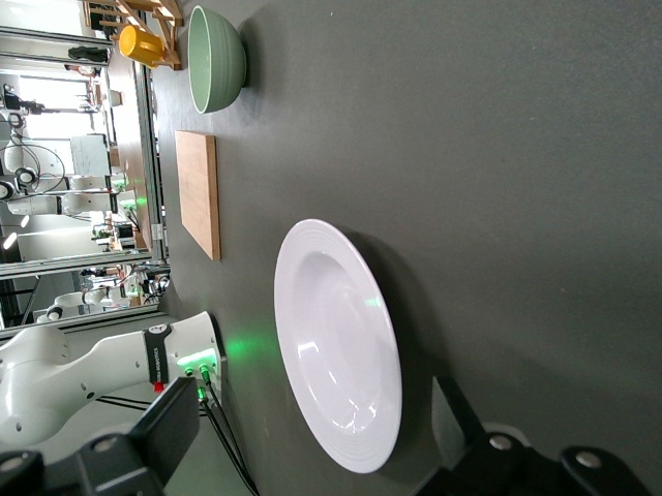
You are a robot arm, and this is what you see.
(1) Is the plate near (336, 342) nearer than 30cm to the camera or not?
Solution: nope
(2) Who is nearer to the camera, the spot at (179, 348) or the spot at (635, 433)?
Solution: the spot at (635, 433)
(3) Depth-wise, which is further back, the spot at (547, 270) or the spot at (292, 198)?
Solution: the spot at (292, 198)
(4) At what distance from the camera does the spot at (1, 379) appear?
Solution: around 71.1cm
